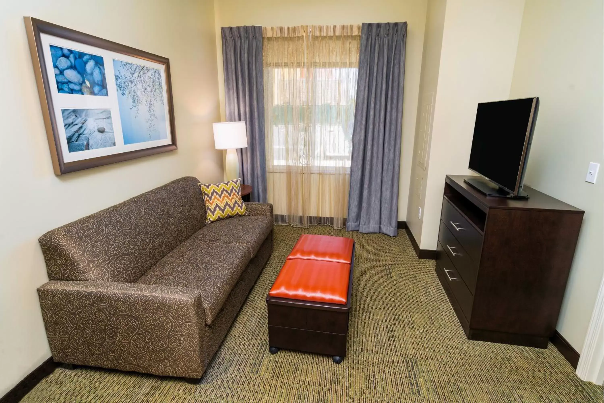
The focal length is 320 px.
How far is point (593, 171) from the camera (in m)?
1.758
